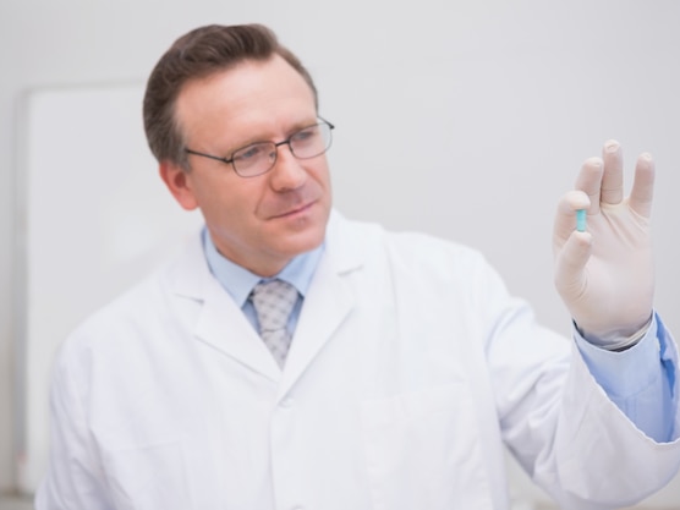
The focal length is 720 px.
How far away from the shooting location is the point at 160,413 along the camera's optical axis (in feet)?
3.52

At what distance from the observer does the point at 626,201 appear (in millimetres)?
803

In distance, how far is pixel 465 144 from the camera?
1.55 meters

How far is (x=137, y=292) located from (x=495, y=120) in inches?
32.4

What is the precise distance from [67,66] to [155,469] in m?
1.18

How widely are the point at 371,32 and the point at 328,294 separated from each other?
0.75 meters

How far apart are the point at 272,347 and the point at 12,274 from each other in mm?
1097

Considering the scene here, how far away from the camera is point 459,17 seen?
1532 mm

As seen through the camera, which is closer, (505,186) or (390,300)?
(390,300)

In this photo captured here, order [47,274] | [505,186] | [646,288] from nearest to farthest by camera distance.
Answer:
1. [646,288]
2. [505,186]
3. [47,274]

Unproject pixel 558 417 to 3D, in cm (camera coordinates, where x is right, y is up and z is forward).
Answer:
(28, -21, 91)

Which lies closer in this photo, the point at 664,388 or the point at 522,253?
the point at 664,388

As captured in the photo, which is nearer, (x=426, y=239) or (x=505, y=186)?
(x=426, y=239)

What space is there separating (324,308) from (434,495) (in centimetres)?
31

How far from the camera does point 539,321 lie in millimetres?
1546

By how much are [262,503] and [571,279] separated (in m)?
0.53

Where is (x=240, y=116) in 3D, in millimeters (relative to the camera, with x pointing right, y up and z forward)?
(-146, 202, 1049)

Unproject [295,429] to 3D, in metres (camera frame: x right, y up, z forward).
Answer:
(-0.06, -0.25, 1.01)

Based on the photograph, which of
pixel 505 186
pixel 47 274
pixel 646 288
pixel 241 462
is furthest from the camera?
pixel 47 274

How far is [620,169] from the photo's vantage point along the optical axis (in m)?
0.77

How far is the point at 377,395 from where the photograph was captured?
104 centimetres

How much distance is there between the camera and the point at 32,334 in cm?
183

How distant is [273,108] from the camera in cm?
105
